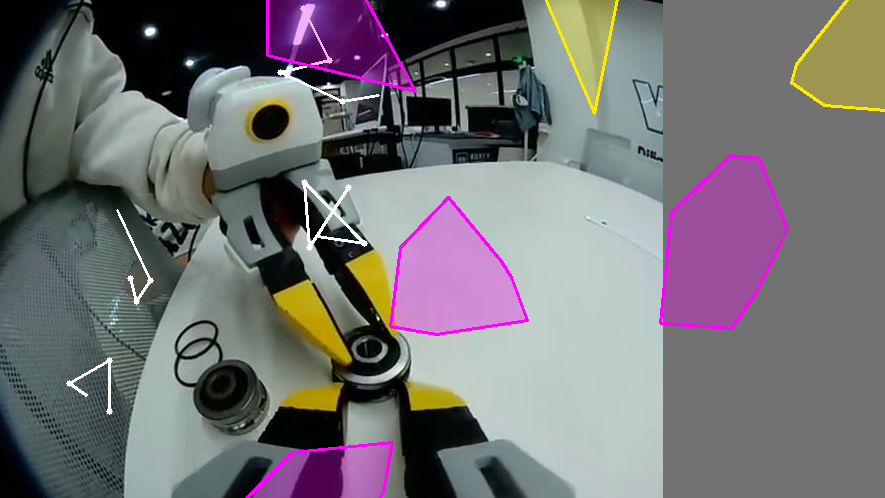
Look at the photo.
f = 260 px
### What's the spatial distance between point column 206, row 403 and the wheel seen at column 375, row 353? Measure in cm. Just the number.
9.6

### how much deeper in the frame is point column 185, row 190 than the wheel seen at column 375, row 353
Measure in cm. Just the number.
8.2

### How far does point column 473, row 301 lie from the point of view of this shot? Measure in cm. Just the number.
16.6

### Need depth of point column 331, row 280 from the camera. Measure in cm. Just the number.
22.7

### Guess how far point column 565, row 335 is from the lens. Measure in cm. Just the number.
11.0

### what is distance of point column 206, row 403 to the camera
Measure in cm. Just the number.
10.7

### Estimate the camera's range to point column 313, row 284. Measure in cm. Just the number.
13.0

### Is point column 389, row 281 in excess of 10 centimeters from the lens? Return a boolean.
True

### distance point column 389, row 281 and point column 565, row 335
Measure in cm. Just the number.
14.7

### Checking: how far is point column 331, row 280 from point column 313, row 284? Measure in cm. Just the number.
9.8

